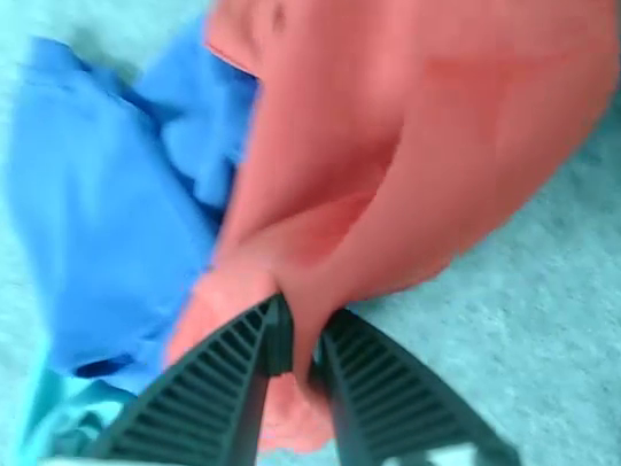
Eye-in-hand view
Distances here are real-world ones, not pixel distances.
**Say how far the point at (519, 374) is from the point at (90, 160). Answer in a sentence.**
It's about 20.9 centimeters.

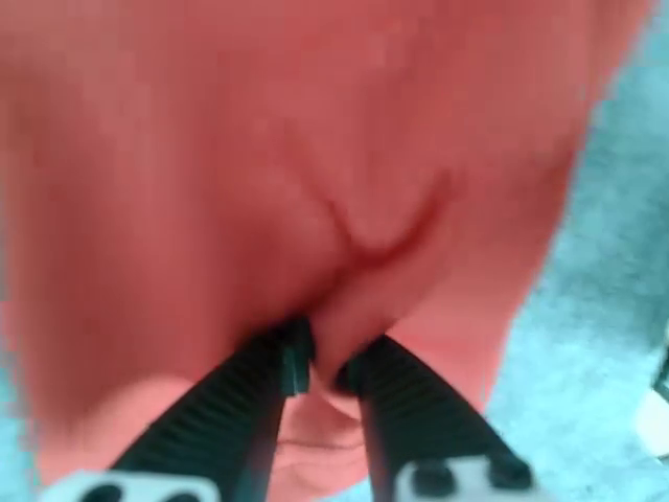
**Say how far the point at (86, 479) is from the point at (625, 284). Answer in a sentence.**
It's about 18.3 centimeters.

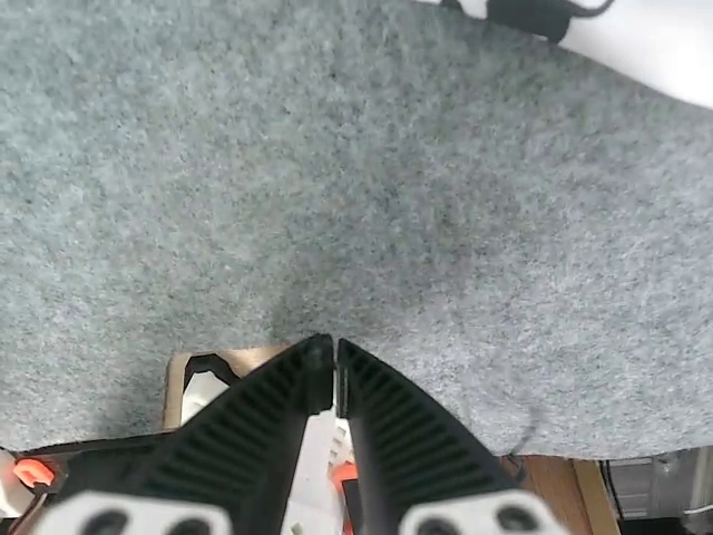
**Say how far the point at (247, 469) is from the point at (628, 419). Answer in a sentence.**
It's about 20.2 centimeters.

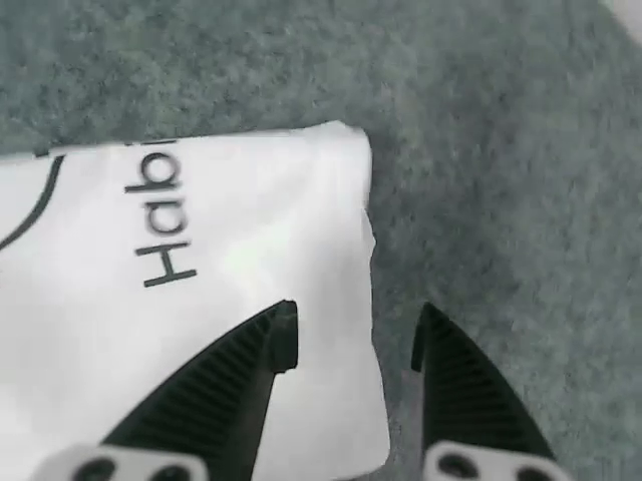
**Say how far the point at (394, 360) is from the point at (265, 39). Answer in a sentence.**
It's about 15.5 centimeters.

